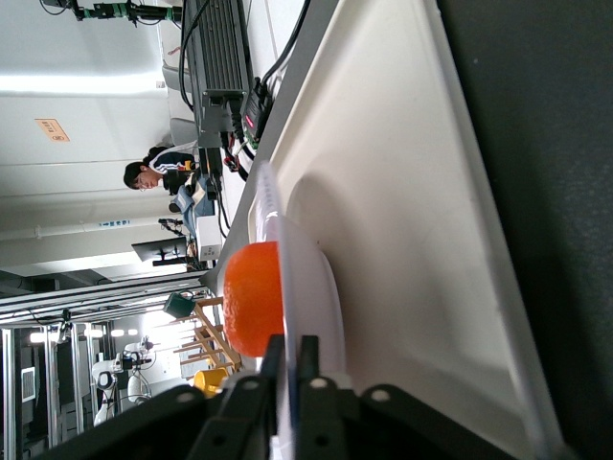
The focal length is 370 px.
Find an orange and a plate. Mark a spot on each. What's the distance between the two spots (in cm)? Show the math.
Orange: at (254, 298), depth ≈ 18.7 cm
Plate: at (311, 278), depth ≈ 16.9 cm
Offset across the image ≈ 3.1 cm
Depth offset = 18.7 - 16.9 = 1.8 cm
Total distance = √(offset across the image² + depth offset²) = √(3.1² + 1.8²) = 3.6 cm
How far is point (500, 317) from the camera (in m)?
0.099
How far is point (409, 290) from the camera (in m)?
0.145
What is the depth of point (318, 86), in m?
0.203
